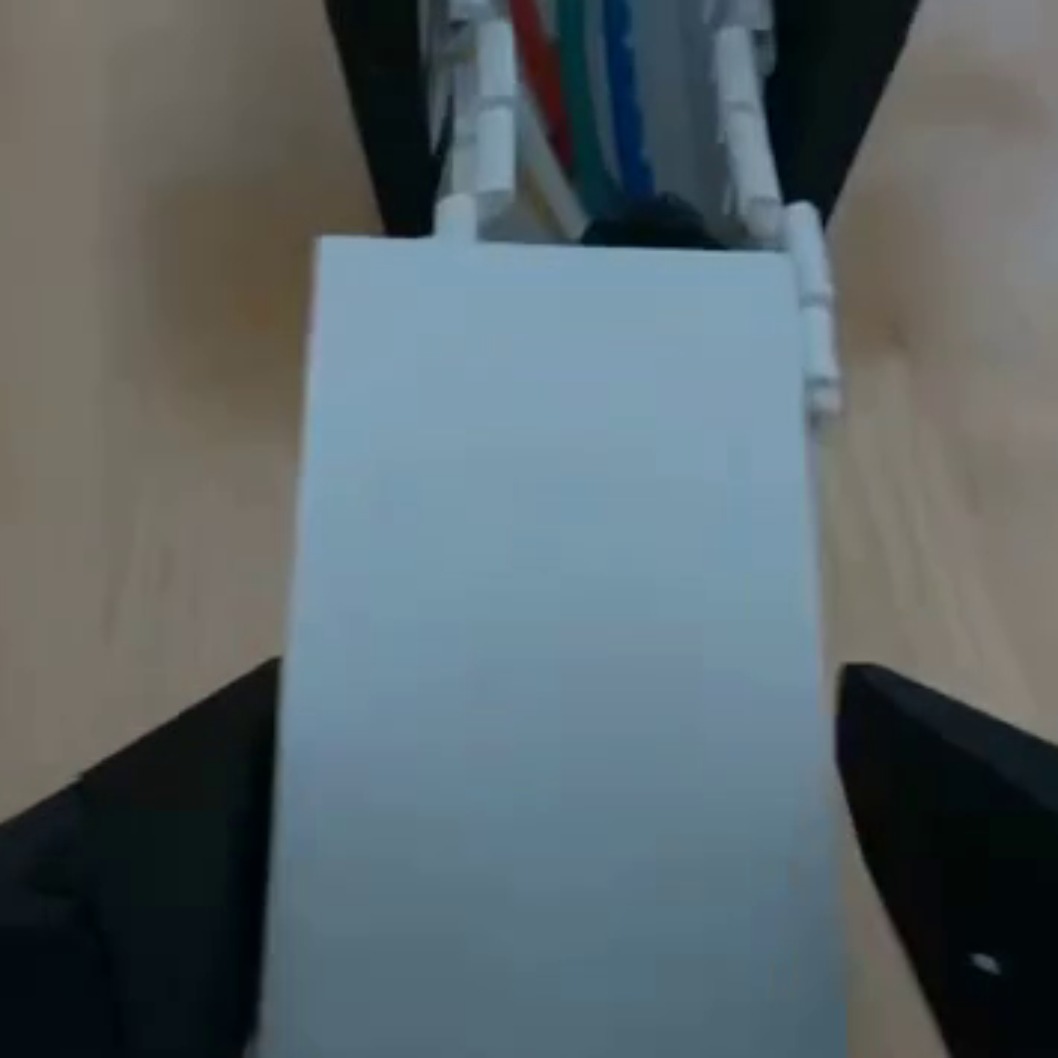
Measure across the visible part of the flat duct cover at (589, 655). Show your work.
True size ≈ 4.5 cm
Edge pixels: (287, 655), (818, 655)
Size in the image = 818 − 287 = 531 px
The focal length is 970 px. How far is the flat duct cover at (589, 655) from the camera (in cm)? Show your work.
Depth = focal length × true size ÷ size in the image = 970 × 4.5 ÷ 531 = 8.2 cm
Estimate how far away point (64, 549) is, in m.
0.147
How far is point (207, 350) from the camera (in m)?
0.161
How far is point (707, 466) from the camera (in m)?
0.087
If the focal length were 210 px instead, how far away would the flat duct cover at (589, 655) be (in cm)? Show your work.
Depth = focal length × true size ÷ size in the image = 210 × 4.5 ÷ 531 = 1.8 cm
